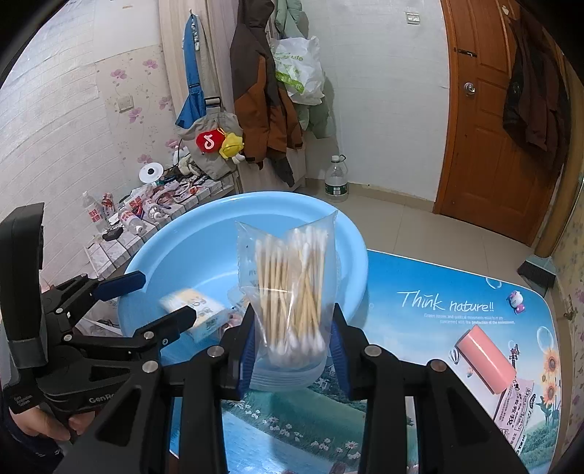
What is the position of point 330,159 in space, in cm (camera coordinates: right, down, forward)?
(27.0, -66.1, 150.8)

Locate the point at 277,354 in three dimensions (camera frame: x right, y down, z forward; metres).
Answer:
(-0.007, 0.050, 0.099)

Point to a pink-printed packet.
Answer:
(517,405)

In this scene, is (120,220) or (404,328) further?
(120,220)

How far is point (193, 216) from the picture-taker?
28.7 cm

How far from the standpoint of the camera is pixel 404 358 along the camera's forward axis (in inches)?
7.67

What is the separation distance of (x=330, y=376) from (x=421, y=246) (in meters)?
1.147

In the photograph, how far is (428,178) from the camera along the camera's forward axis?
3.988ft

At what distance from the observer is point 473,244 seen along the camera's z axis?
41.25 inches

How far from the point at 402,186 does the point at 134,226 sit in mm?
1542

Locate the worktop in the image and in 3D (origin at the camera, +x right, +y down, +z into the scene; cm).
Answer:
(420, 292), at (16.9, 5.5, 25.8)

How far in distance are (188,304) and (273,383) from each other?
0.135 meters

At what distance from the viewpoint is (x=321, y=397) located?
0.583 feet

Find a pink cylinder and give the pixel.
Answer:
[485, 359]

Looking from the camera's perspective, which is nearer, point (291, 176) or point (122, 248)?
point (122, 248)

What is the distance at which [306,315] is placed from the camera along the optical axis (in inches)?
4.03

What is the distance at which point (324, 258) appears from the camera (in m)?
0.110

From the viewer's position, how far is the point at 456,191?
3.711 ft

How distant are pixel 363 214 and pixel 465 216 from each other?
753 mm

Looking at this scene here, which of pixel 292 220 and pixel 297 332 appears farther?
pixel 292 220
